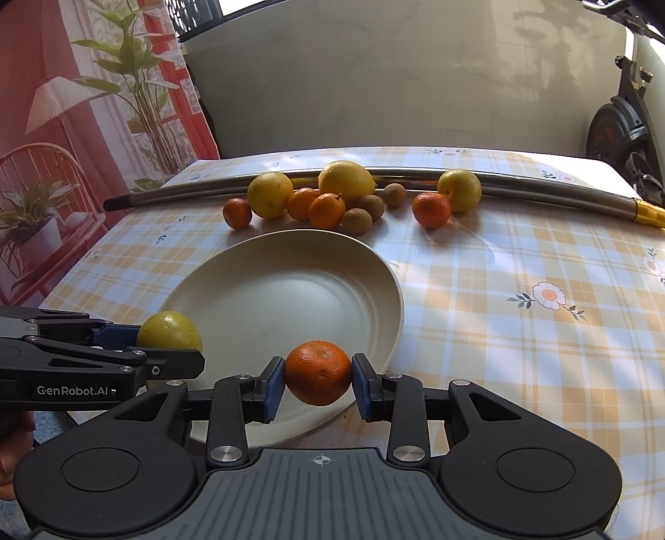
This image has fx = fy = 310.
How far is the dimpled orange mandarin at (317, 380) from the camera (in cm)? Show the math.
Actual span ≈ 2.9 cm
Edge pixels: (317, 340), (317, 406)
Span in the image = 406 − 340 = 66 px
Depth = focal length × actual span ÷ span in the image = 310 × 2.9 ÷ 66 = 13.6 cm
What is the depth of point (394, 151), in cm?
46.3
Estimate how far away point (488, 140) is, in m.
1.155
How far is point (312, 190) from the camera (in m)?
0.333
